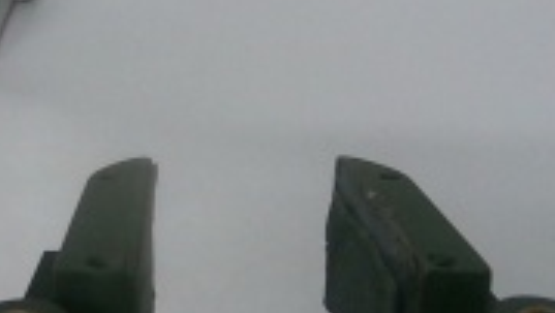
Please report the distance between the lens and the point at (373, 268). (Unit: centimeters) 8.5 centimeters
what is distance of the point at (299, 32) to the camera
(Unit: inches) 10.3 inches
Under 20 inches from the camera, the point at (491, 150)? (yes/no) yes
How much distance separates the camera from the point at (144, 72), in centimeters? 26.6 centimeters
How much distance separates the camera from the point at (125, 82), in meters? 0.264 meters
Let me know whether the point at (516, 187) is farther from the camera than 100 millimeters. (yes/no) yes
